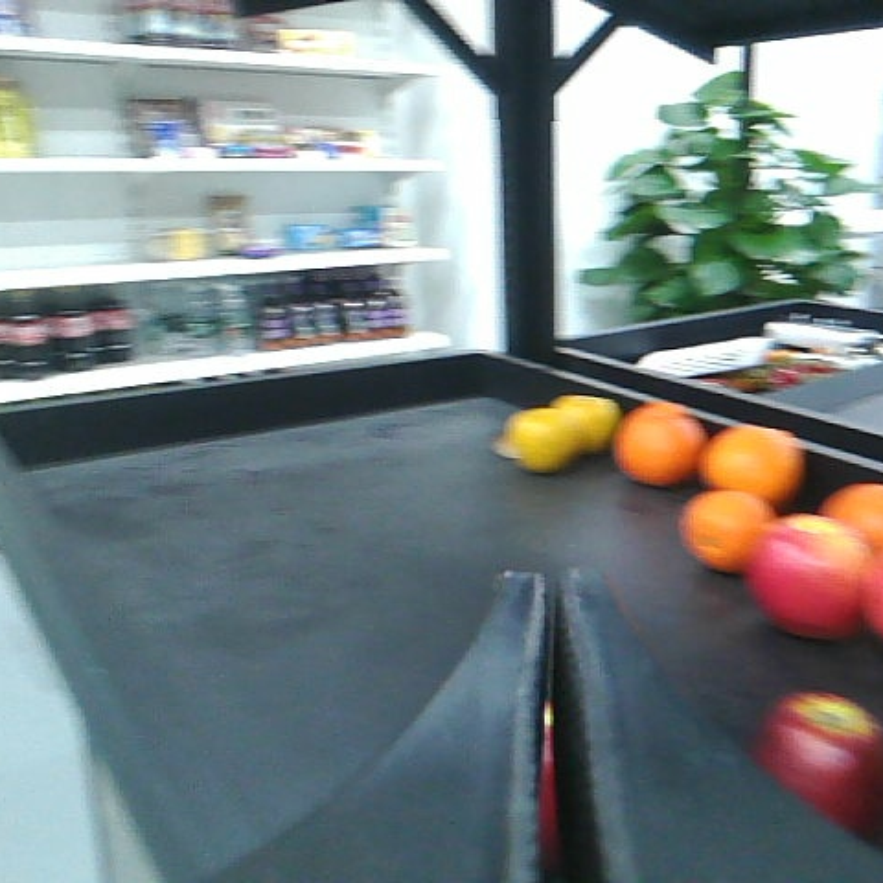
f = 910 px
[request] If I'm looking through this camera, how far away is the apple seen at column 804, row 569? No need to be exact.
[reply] It's about 69 cm away.
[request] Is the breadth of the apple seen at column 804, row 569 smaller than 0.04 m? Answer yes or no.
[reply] No.
